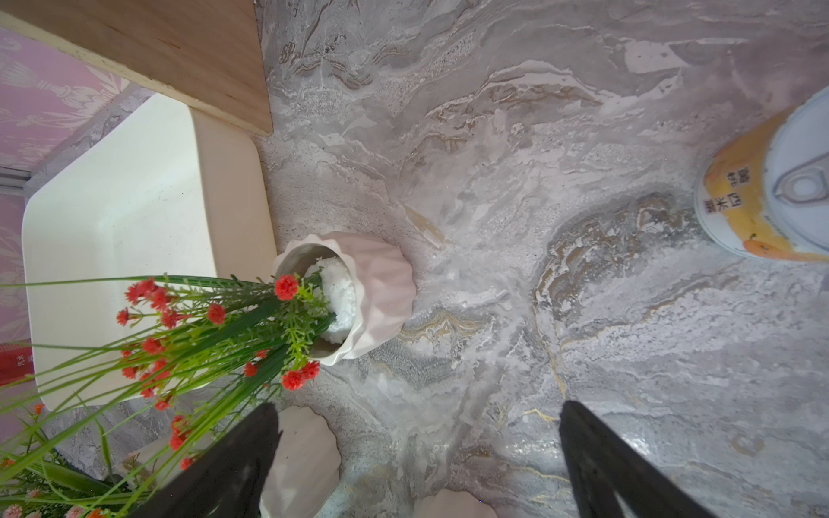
Q: How far do the arm's fingertips sit from the tin can? Roughly is fine. Spell it out.
A: one hundred eighty-one millimetres
